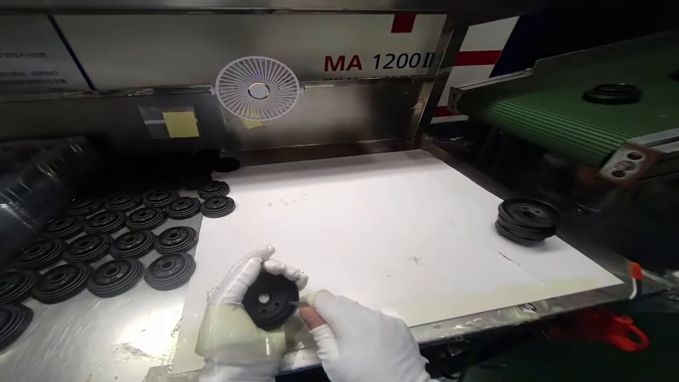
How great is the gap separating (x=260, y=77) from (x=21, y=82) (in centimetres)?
54.3

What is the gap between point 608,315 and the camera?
45.2 centimetres

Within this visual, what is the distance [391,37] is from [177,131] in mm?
612

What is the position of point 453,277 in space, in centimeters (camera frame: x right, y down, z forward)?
(14.8, 15.0, 40.0)

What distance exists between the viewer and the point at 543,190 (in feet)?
3.306

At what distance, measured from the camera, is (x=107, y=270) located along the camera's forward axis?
0.323 m

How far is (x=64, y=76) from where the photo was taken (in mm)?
417

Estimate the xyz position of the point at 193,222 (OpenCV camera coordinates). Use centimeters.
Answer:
(-26.2, 7.3, 43.4)

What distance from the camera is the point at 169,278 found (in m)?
0.333

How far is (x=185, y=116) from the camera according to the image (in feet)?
1.729

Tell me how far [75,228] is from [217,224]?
233mm

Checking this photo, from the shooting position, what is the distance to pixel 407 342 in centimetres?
27.1

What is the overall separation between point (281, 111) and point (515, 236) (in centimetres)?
47.7

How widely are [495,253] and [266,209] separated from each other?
0.375 meters

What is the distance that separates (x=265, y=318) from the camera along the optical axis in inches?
10.70

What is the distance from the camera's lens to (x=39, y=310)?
0.952ft

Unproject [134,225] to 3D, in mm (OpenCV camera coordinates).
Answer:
(-351, 80, 403)
